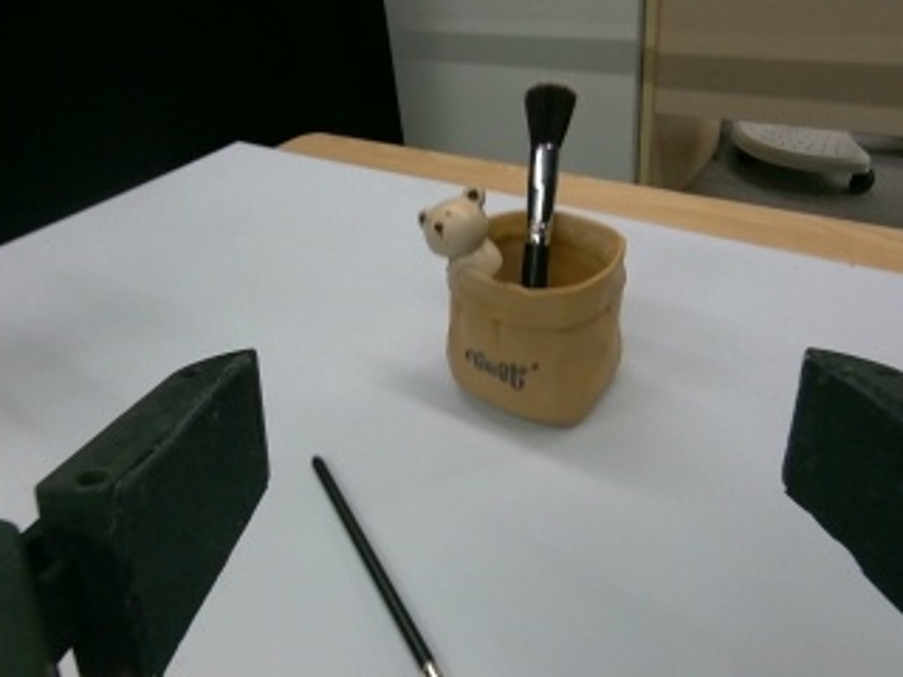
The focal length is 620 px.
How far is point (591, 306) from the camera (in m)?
0.248
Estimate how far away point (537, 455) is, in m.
0.274
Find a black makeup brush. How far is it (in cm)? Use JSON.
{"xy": [548, 97], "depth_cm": 27.5}
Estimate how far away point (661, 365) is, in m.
0.313
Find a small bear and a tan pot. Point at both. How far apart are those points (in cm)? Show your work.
Small bear: at (452, 221), depth ≈ 24.8 cm
Tan pot: at (531, 337), depth ≈ 25.4 cm
Difference in the image plane ≈ 5.7 cm
Depth difference = 25.4 - 24.8 = 0.6 cm
Distance = √(difference in the image plane² + depth difference²) = √(5.7² + 0.6²) = 5.7 cm
